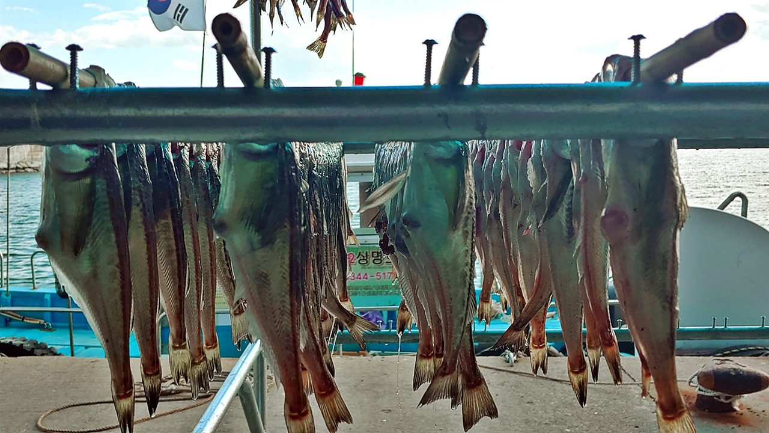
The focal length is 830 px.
| the fish pectoral fin located at column 384, row 192 z-depth | 0.973 metres. |
| the fish tail fin located at column 477, row 405 z-depth | 1.059 metres. |
| the metal screw located at column 636, row 57 z-depth | 0.879 metres. |
| the spot at column 194, row 239 z-depth | 1.097 metres. |
